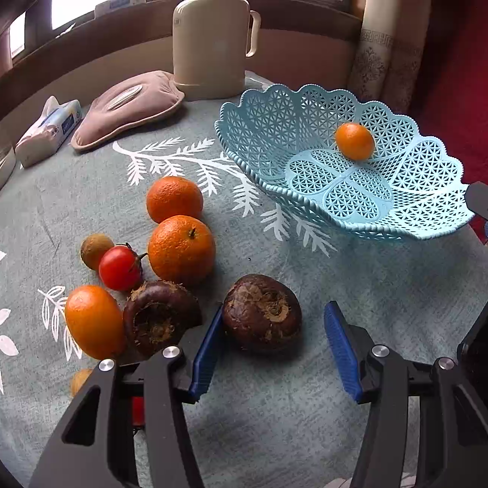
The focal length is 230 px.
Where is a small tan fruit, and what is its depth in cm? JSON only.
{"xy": [94, 250], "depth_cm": 11.3}
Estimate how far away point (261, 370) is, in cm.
10.8
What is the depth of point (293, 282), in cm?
13.9
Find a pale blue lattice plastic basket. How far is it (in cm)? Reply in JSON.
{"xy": [279, 124], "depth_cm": 21.2}
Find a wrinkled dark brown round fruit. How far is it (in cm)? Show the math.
Location: (262, 312)
Edges: (222, 314), (301, 314)
Apparent size = 301 - 222 = 79 px
Physical size ~ 3.8 cm
Depth = focal length * physical size / apparent size = 230 * 3.8 / 79 = 11.1 cm
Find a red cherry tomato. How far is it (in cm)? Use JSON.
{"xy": [118, 269], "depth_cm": 11.1}
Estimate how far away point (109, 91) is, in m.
0.25
